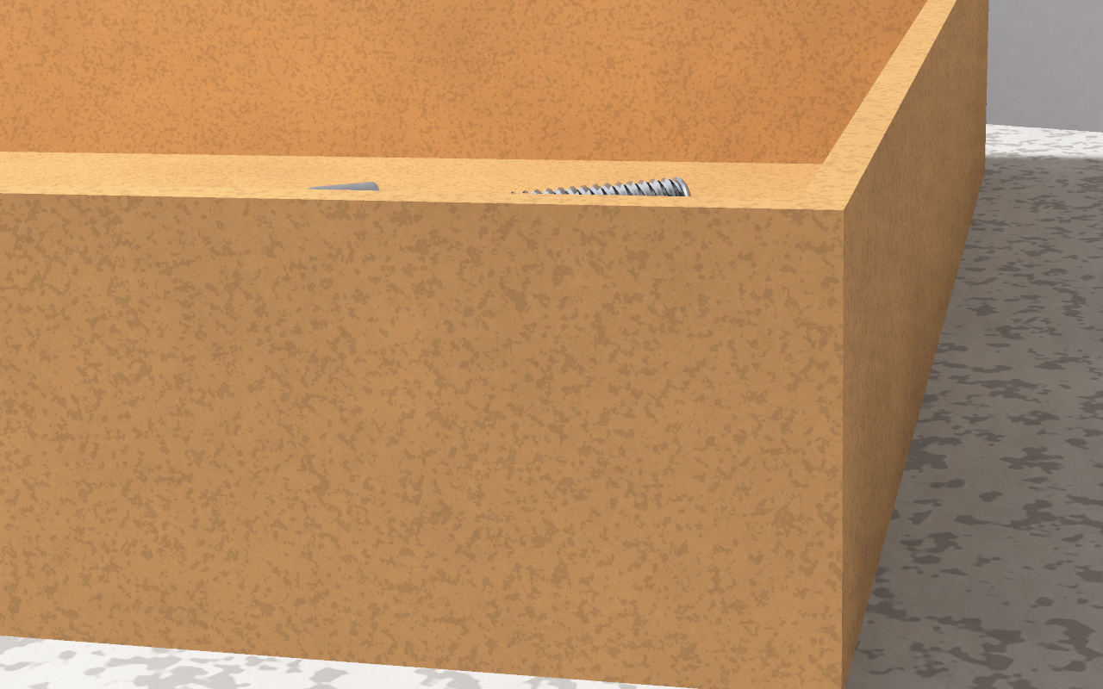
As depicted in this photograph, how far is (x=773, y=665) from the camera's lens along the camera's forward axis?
12.57 inches

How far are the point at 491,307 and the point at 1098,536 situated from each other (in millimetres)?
130

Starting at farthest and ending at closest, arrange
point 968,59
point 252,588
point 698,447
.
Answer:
point 968,59, point 252,588, point 698,447

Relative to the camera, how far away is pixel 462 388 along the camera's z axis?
319mm

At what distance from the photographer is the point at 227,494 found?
33.4cm

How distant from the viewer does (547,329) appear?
313 mm

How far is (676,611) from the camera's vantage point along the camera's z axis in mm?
321

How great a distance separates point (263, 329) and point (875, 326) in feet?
0.330

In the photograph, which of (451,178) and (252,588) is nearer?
(252,588)

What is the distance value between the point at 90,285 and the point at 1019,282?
29.5cm

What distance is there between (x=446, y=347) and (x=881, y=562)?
0.097 m

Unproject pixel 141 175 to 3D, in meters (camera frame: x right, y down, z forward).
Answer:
(-0.138, -0.057, 0.716)

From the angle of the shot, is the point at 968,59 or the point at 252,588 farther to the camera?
the point at 968,59

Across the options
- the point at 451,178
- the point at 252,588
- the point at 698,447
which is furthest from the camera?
the point at 451,178

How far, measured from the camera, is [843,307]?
11.87 inches

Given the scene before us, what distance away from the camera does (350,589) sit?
333mm

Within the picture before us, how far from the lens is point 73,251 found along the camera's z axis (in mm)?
329

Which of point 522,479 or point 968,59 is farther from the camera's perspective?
point 968,59

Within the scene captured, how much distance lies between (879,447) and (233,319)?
0.114m

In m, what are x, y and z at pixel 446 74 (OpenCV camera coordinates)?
(-0.035, -0.091, 0.719)

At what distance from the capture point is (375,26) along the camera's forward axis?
720 millimetres

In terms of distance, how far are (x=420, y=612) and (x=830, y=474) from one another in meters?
0.069

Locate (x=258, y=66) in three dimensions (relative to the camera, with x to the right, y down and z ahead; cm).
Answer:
(-10.1, -9.6, 73.4)
